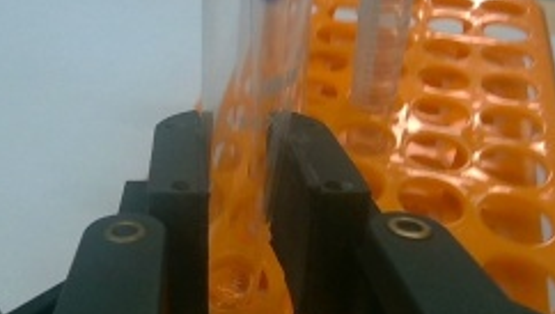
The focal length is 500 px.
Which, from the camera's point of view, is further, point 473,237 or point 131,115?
point 131,115

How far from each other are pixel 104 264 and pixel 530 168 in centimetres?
14.3

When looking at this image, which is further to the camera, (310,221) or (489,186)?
(489,186)

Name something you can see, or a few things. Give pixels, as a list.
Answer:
- clear uncapped tube (253,56)

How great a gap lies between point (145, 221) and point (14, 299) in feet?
0.433

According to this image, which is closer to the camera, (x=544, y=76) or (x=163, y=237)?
(x=163, y=237)

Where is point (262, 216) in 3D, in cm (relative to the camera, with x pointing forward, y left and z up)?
(9.1, 0.3, -1.1)

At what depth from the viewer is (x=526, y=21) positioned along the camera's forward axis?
0.237m

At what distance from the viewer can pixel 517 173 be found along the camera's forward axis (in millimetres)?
165

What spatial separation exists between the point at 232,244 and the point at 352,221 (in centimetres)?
2.5

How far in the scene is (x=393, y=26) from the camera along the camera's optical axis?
16.6cm

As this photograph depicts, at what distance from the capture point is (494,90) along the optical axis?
205 millimetres

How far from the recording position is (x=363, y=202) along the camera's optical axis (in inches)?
3.08

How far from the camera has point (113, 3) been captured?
0.352m

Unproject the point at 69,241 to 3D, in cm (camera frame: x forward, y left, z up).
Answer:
(19.3, 8.4, -3.5)

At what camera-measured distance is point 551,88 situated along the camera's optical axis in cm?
19.9

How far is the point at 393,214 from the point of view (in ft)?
0.266

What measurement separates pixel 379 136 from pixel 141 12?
233mm
